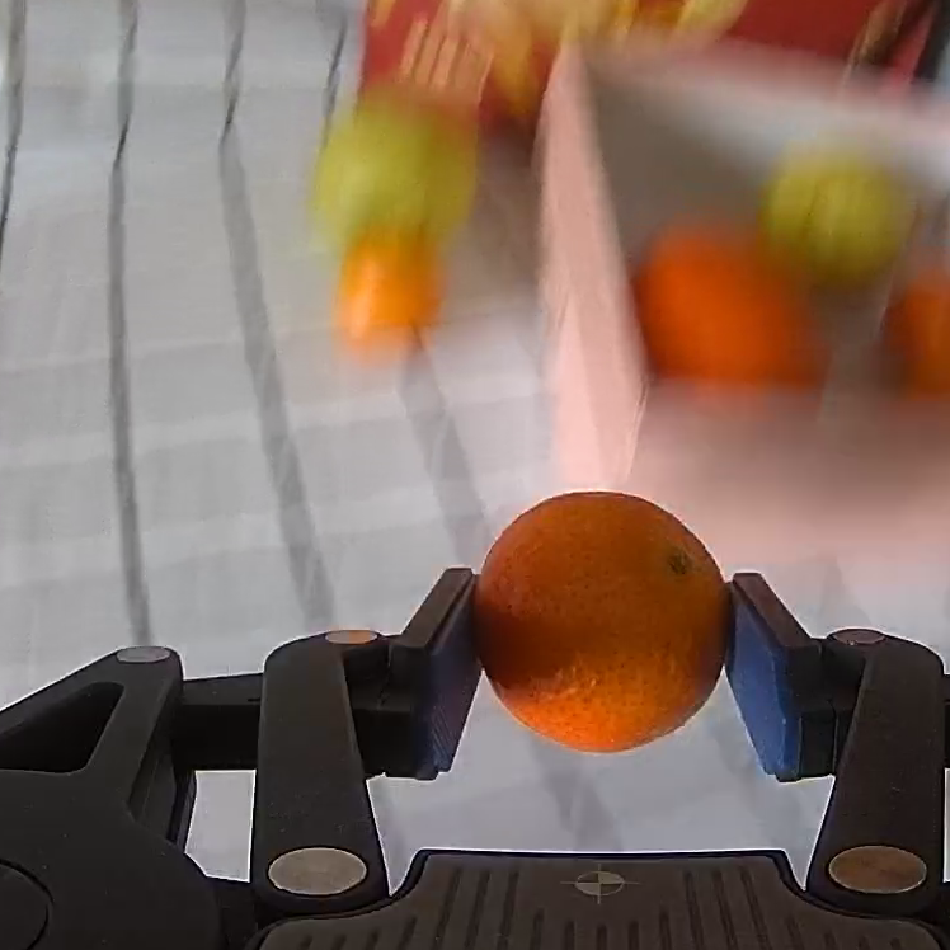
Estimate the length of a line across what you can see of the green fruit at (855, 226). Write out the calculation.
Real size ~ 5.5 cm
Edges: (772, 181), (901, 252)
Size in the image = sqrt((901 - 772)**2 + (252 - 181)**2) = 147 px
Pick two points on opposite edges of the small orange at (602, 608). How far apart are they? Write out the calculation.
Real size ~ 3.8 cm
Edges: (602, 492), (602, 751)
Size in the image = 751 - 492 = 259 px
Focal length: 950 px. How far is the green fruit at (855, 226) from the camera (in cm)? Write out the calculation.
Distance = focal length * real size / size in the image = 950 * 5.5 / 147 = 35.5 cm
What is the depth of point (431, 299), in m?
0.295
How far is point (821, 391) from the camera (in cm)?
25.3
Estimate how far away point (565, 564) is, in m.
0.128
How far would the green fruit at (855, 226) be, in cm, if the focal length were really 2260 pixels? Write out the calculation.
Distance = focal length * real size / size in the image = 2260 * 5.5 / 147 = 84.6 cm
